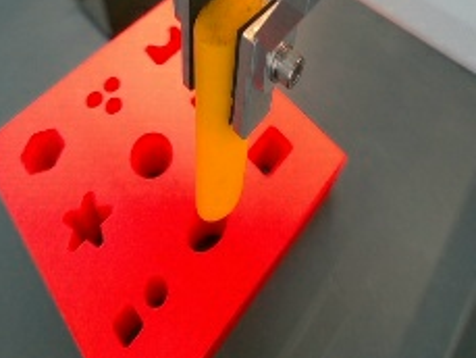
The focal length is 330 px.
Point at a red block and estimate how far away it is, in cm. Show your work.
Pixel: (96, 175)
Edge pixels: (41, 96), (247, 302)
Size in pixels = √((247 - 41)² + (302 - 96)²) = 291 px
Actual size ≈ 23.0 cm
Distance from the camera = focal length × actual size / size in pixels = 330 × 23.0 / 291 = 26.1 cm
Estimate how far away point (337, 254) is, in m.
0.29
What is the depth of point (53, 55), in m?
0.40
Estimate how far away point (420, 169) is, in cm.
32.9
